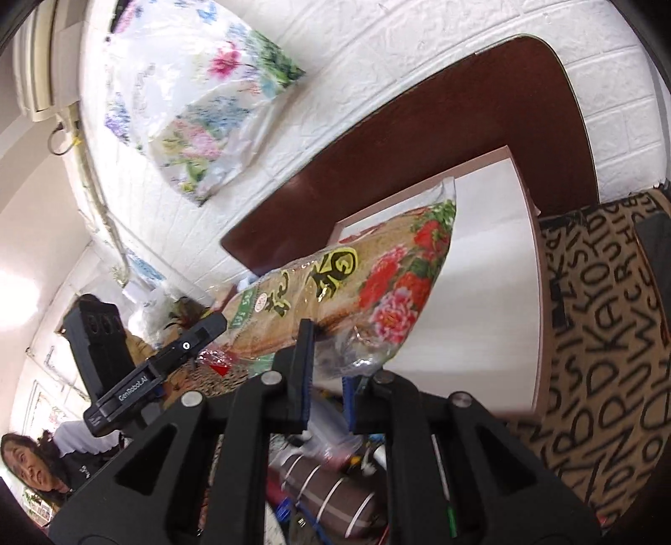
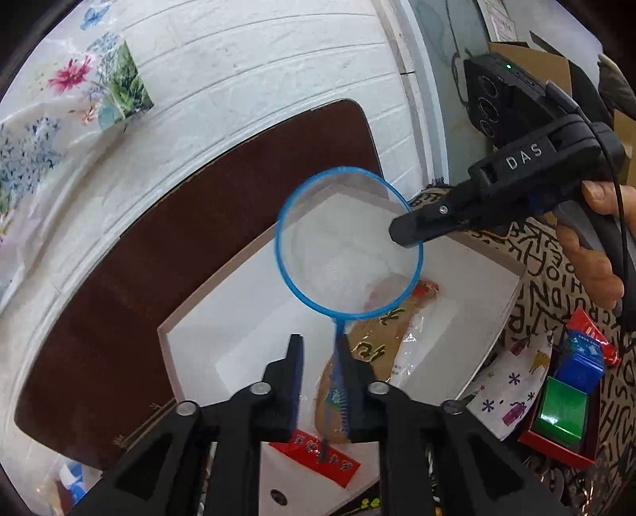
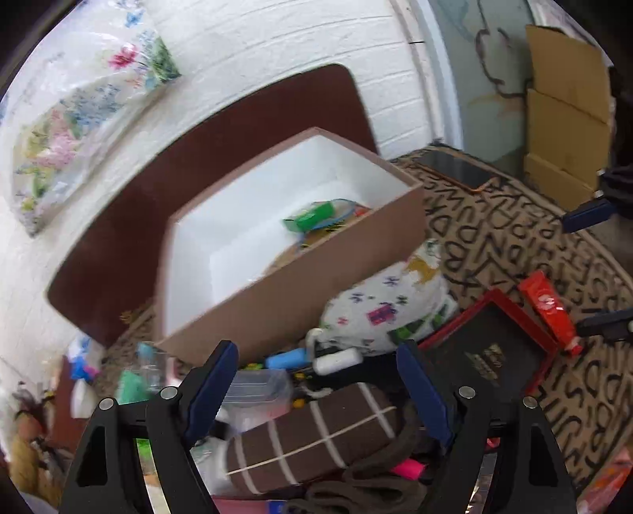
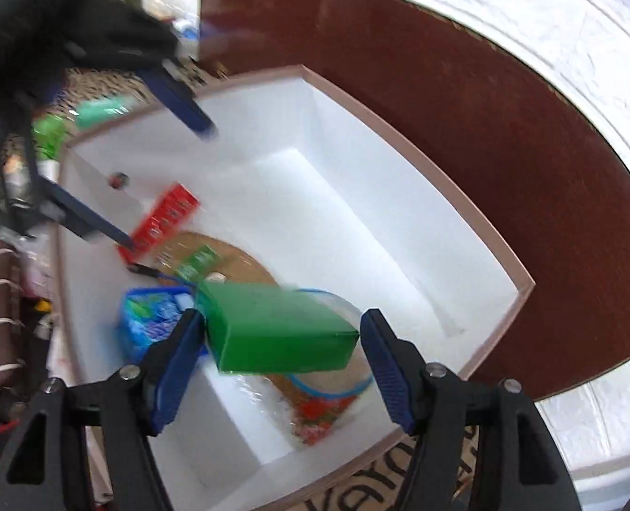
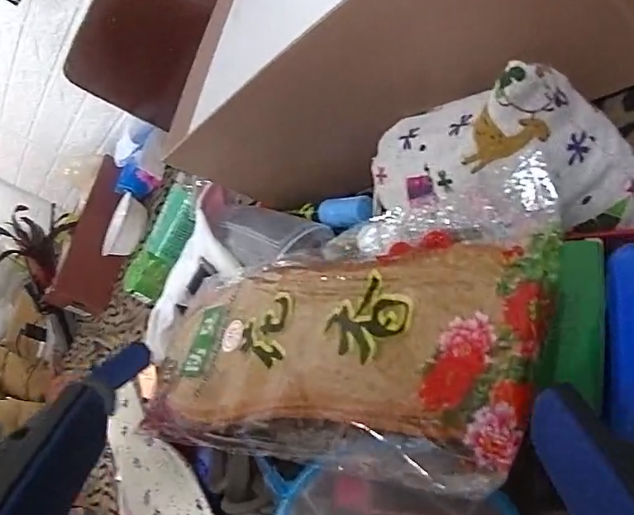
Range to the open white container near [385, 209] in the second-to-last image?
Approximately 255 millimetres
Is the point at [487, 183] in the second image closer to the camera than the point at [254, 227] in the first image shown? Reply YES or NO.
YES
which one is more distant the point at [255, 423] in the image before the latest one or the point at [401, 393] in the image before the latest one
The point at [255, 423] in the image before the latest one
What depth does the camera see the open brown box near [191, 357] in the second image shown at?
Approximately 262 millimetres
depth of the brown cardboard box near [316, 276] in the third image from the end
Approximately 209 millimetres
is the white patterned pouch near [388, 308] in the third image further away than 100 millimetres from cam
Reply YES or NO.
YES
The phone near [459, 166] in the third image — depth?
Approximately 336 millimetres
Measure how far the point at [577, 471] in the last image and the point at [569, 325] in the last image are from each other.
Approximately 62 millimetres
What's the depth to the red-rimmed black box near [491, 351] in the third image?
Approximately 165 millimetres
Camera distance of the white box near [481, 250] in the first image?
Approximately 294 millimetres
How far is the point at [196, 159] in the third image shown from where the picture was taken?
Approximately 319 millimetres
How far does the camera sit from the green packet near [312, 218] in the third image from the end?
Approximately 319 millimetres
